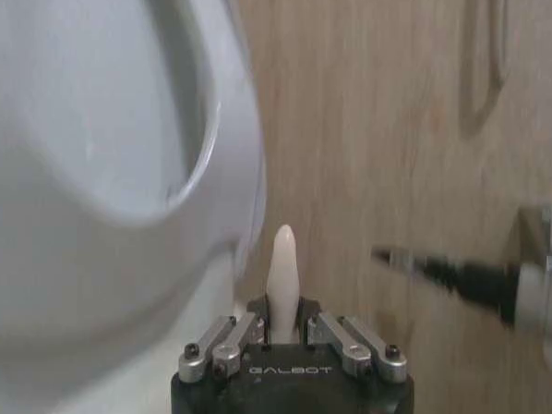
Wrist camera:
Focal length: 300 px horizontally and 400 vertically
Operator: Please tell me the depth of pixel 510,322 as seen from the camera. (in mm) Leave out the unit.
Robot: 402
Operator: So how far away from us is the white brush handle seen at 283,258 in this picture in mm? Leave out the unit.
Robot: 207
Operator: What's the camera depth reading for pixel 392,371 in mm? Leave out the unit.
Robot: 120
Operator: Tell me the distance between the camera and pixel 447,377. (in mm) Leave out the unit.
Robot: 570
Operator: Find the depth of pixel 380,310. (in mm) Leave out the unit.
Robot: 616
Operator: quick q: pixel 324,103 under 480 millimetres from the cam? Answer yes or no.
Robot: No
